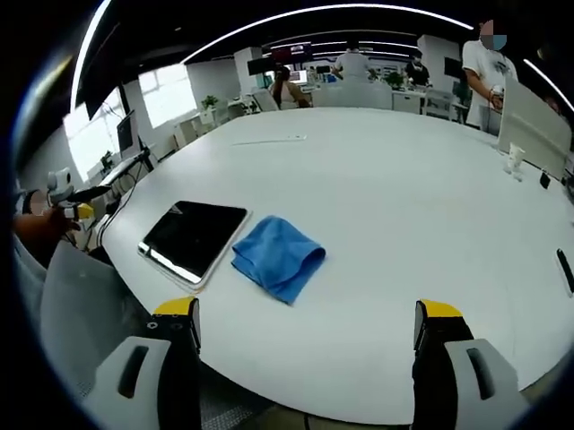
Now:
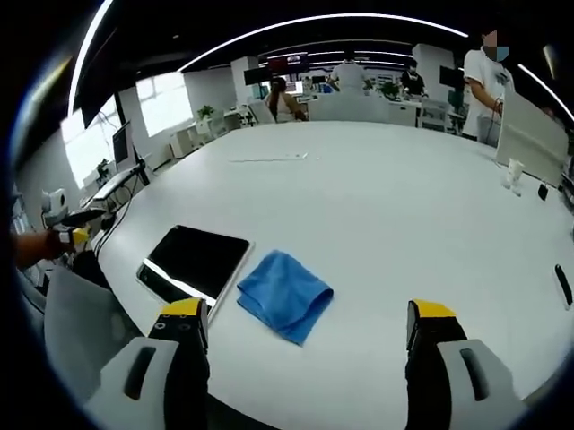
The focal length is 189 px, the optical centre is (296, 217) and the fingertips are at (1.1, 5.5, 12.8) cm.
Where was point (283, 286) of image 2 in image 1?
[277, 246]
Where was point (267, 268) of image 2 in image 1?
[262, 230]
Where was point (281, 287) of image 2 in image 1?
[274, 245]
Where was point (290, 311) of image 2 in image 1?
[282, 269]
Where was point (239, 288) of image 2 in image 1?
[234, 249]
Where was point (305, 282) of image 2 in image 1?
[298, 243]
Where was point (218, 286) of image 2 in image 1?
[214, 252]
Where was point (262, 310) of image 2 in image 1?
[254, 268]
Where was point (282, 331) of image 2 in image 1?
[273, 290]
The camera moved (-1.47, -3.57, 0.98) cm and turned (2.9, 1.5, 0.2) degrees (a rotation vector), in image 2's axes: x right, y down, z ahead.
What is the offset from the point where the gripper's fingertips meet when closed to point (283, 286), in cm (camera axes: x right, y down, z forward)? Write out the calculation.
Match in image 1: (277, 246)
Lens distortion: too large to triangulate
Estimated depth ≈ 21.4 cm
Right of the camera ≈ -1.6 cm
Down from the camera ≈ 8.2 cm
Offset = (right, down, depth) - fingertips = (-1.6, 8.2, 21.4) - (1.1, 5.5, 12.8) = (-2.7, 2.7, 8.6) cm
If I closed now, would that point be between the fingertips? no
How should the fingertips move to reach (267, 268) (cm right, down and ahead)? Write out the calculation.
Match in image 1: (262, 230)
Lens distortion: small
With the camera's turn undone = (262, 230) rotated by (-2.9, -1.5, -0.2) degrees = (257, 240)
Shift in y = 240 - 268 = -28 px
Pixels from centre = 240 - 217 = 23 px
Depth = (focal length · move down - pixels from centre · move ahead) / shift = (189 · (-3.57) - 23 · 0.98) / (-28) = (-674.73 - 22.54) / (-28) = -697.27 / (-28) = 24.9 cm
Right of the camera ≈ -4.0 cm
Down from the camera ≈ 6.9 cm
Offset = (right, down, depth) - fingertips = (-4.0, 6.9, 24.9) - (1.1, 5.5, 12.8) = (-5.1, 1.4, 12.1) cm
If I closed now, would that point be between the fingertips? no
